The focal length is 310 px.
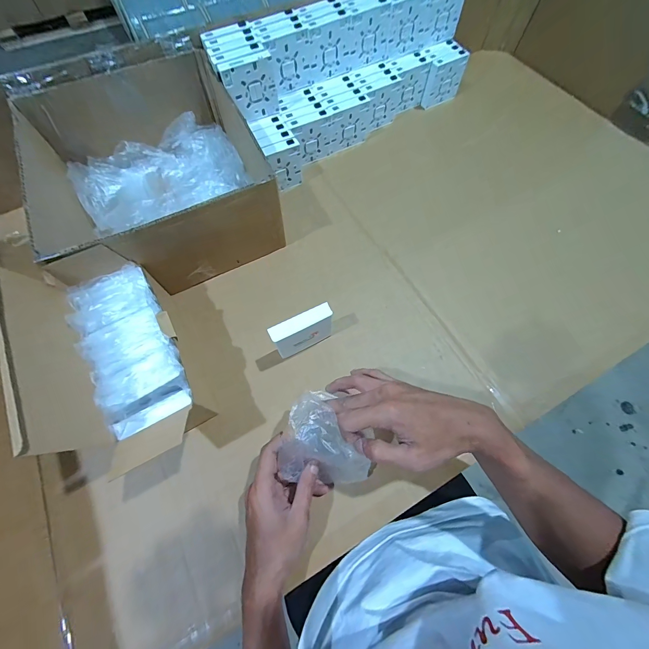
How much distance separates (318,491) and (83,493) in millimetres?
307

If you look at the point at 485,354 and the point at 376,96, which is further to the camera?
the point at 376,96

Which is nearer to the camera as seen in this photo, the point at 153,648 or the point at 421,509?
the point at 153,648

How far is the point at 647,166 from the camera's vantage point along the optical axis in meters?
0.627

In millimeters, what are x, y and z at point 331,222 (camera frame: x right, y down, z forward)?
(13, -191, 569)

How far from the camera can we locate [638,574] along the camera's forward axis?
0.257m

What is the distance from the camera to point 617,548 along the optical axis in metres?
0.283

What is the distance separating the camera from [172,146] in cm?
59.4

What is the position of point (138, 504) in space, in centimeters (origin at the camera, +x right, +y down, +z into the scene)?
(-23.5, 22.8, 38.7)

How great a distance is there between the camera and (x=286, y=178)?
58.2cm

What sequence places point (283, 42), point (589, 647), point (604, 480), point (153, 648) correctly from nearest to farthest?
point (589, 647) < point (153, 648) < point (283, 42) < point (604, 480)

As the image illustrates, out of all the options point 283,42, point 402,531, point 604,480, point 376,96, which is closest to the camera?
point 402,531

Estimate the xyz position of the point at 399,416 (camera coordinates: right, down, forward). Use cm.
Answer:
(6.9, 8.6, 28.3)

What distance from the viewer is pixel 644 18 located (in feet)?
1.875

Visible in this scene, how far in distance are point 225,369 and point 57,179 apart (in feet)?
1.342

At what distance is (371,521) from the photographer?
14.97 inches

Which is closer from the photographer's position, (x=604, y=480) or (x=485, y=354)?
(x=485, y=354)

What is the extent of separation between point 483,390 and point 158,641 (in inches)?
19.45

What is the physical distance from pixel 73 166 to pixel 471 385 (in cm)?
75.1

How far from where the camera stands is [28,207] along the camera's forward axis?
38.4cm

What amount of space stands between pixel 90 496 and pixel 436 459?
0.429 metres

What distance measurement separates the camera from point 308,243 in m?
0.553

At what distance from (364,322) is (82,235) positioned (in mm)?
480
